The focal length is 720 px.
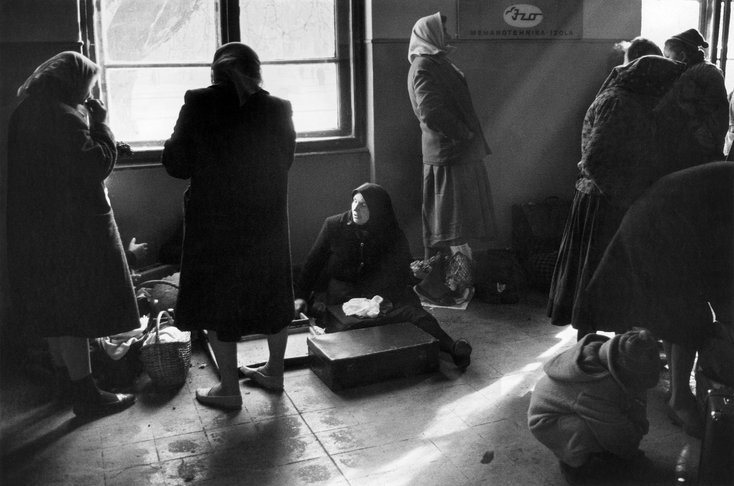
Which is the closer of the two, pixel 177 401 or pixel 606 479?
pixel 606 479

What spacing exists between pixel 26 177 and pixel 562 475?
275 cm

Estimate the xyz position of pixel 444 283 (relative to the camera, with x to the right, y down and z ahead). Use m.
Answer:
(0.61, 0.32, 5.71)

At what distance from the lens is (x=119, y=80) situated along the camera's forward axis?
5.28 m

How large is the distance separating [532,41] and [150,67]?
321 cm

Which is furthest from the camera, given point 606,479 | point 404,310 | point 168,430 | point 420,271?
point 420,271

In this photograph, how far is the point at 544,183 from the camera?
6582 mm

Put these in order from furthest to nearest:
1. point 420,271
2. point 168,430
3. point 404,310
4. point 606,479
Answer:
point 420,271 → point 404,310 → point 168,430 → point 606,479

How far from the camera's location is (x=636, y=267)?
3.28 m

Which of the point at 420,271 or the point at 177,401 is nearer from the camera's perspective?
the point at 177,401

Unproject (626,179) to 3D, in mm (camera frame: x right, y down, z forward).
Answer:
(1214, -299, 3387)

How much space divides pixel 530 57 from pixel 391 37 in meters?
1.33

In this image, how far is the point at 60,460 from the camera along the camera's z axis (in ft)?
10.5

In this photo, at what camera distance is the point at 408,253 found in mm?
4992

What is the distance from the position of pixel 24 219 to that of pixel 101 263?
0.40 m

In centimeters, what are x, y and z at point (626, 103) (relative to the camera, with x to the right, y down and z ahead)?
(122, -65, 340)

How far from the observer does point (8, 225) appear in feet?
11.4

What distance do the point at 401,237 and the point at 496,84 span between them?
203cm

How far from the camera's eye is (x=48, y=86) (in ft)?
11.0

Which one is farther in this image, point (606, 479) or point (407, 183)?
point (407, 183)

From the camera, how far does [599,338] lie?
3055 mm

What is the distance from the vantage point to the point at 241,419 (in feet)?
11.9

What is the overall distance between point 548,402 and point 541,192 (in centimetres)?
390
